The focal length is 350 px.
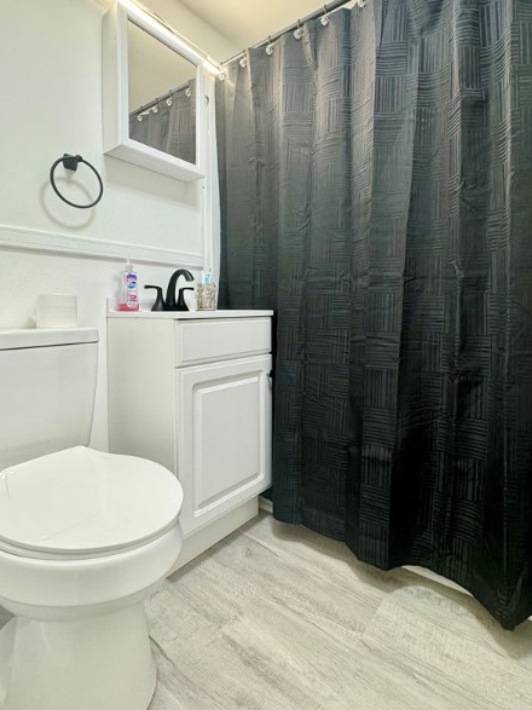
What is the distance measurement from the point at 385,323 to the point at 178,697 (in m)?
1.07

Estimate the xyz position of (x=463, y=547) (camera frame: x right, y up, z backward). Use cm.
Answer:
(59, -56, -111)

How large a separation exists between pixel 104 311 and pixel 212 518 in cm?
81

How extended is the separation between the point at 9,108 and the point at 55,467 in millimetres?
1063

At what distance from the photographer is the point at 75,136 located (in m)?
1.16

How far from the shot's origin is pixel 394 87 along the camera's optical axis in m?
1.03

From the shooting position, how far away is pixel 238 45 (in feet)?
5.27

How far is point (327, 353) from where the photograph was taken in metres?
1.30

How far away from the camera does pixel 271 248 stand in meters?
1.44

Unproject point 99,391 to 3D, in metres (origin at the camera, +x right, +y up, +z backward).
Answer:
(-0.59, -0.12, -1.31)

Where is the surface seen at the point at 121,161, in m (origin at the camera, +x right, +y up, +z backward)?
(-0.55, 0.74, -1.29)

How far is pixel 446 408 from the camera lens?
43.2 inches

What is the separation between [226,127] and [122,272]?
83 cm

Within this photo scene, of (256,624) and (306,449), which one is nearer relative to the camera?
(256,624)

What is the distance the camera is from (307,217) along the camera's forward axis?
1279 millimetres

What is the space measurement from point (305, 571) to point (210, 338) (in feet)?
2.79

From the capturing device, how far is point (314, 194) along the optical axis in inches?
48.7

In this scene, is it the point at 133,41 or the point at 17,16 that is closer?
the point at 17,16

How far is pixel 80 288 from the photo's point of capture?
1229mm

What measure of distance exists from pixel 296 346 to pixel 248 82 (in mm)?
1148
